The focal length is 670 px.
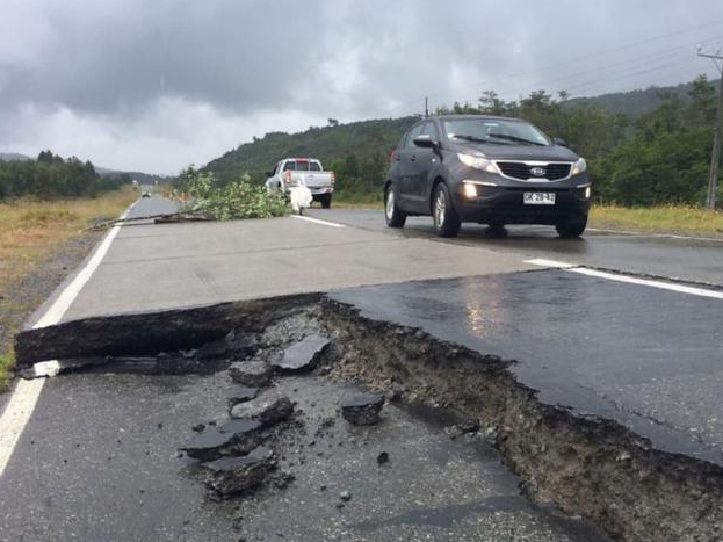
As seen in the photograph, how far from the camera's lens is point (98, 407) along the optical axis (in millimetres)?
3806

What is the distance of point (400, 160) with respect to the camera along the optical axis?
36.9 feet

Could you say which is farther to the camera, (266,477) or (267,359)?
(267,359)

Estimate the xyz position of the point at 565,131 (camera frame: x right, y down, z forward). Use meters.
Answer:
(23.35, -15.93, 75.25)

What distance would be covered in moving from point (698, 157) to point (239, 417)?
67205 mm

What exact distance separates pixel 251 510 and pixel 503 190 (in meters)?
6.74

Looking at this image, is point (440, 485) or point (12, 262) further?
point (12, 262)

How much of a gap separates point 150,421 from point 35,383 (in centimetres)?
112

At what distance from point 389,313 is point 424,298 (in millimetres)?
581

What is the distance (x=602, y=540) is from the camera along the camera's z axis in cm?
217

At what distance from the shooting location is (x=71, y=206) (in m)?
52.6

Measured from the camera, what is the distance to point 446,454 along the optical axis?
2909 millimetres

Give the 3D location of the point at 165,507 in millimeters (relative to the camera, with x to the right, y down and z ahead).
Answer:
(-757, 918, 2660)

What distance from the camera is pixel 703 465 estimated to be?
6.91 ft

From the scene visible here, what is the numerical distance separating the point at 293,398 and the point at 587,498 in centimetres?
185

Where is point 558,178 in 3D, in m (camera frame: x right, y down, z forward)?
(2.62, -1.24, 8.76)

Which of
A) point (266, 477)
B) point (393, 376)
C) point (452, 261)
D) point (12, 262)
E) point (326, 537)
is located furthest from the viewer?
point (12, 262)

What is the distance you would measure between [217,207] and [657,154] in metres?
54.9

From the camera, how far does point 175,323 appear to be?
4950 mm

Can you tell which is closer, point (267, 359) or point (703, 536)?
point (703, 536)

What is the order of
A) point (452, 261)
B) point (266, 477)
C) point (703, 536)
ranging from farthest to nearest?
point (452, 261)
point (266, 477)
point (703, 536)

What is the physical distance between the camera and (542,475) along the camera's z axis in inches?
102

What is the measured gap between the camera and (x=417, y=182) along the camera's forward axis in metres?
10.4
